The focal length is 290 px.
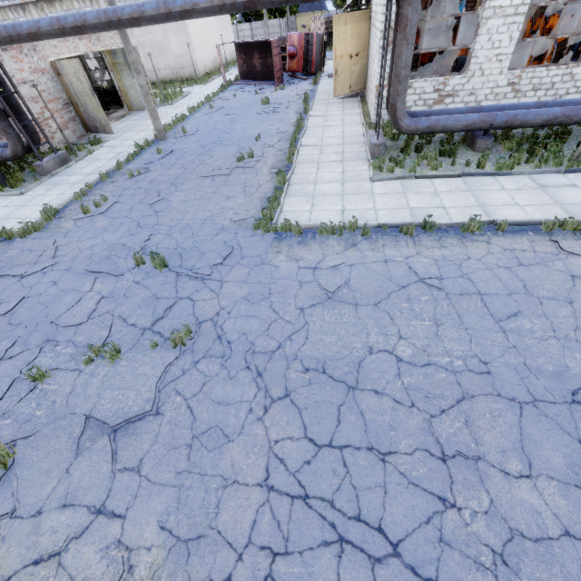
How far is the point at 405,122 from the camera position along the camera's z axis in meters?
10.9

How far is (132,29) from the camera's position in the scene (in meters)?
30.4

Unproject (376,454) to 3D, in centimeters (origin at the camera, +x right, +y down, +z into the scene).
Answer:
(124, 236, 419)

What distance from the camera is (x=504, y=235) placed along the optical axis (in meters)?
7.48

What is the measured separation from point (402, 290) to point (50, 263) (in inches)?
389

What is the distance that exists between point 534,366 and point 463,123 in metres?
9.69

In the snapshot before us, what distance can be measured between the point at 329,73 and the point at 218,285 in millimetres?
26505

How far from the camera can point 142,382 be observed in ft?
17.6

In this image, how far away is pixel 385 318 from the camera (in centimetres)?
595

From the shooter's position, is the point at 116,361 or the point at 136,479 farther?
the point at 116,361

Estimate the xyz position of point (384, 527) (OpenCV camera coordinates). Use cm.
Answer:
(116, 294, 360)

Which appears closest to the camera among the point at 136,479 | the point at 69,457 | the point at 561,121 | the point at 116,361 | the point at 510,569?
the point at 510,569

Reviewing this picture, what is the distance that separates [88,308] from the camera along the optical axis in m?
7.02

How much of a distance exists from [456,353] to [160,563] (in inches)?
210

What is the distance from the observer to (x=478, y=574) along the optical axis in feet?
10.6

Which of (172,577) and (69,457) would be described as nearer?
(172,577)

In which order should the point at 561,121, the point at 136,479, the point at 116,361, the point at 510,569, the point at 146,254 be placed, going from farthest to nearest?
the point at 561,121
the point at 146,254
the point at 116,361
the point at 136,479
the point at 510,569

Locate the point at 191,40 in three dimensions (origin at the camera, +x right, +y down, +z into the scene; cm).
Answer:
(-1044, -2627, 3052)

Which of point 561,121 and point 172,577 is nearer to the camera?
point 172,577

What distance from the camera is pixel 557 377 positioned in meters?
4.73

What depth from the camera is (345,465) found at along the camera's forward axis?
413 centimetres

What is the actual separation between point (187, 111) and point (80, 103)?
22.3ft

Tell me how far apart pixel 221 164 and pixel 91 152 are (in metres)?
8.80
